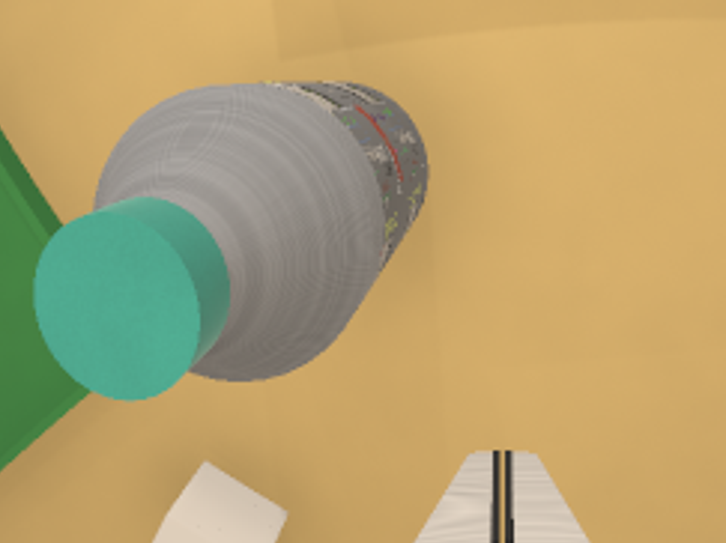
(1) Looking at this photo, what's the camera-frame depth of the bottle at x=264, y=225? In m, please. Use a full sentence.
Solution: Looking through the camera, the bottle at x=264, y=225 is about 0.13 meters away.
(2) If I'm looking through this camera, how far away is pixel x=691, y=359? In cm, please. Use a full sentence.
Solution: Pixel x=691, y=359 has a depth from the camera of 25 centimeters.
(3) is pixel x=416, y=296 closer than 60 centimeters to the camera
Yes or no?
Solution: Yes.
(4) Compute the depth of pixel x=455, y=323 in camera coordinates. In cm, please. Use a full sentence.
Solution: The distance from the camera to pixel x=455, y=323 is 26 centimeters.
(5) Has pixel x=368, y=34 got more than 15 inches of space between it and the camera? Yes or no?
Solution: No.
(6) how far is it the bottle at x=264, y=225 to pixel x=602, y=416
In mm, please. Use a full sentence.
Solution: distance from the bottle at x=264, y=225 to pixel x=602, y=416 is roughly 182 millimeters
